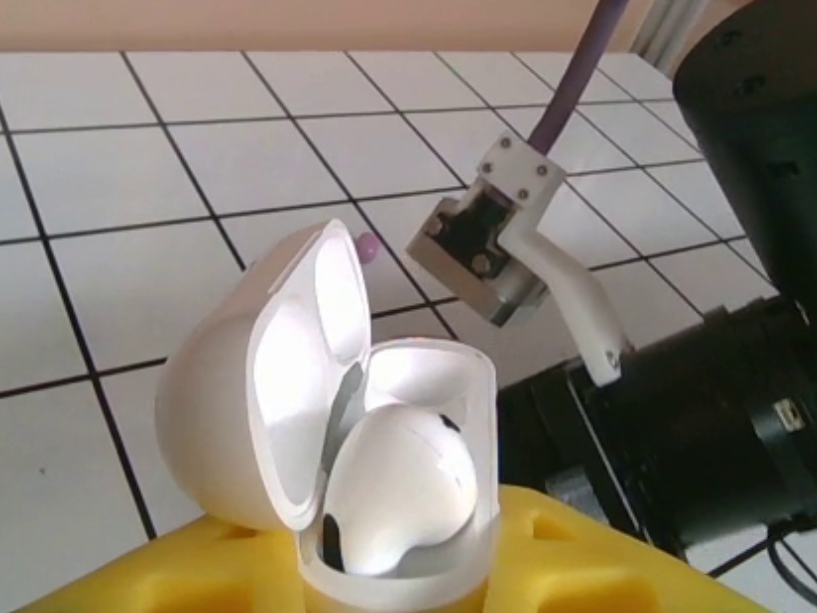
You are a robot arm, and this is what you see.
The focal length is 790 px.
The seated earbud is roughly 16 millimetres across.
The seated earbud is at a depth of 77 millimetres.
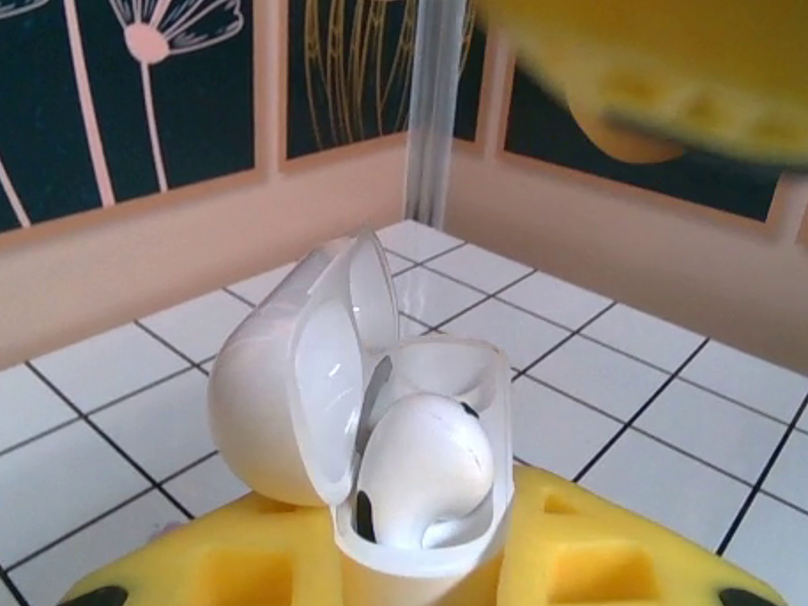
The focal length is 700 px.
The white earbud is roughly 16 millimetres across.
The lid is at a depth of 70 millimetres.
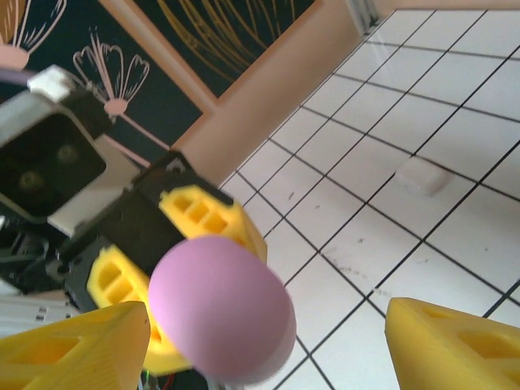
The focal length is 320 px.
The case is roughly 40 millimetres across.
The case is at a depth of 105 millimetres.
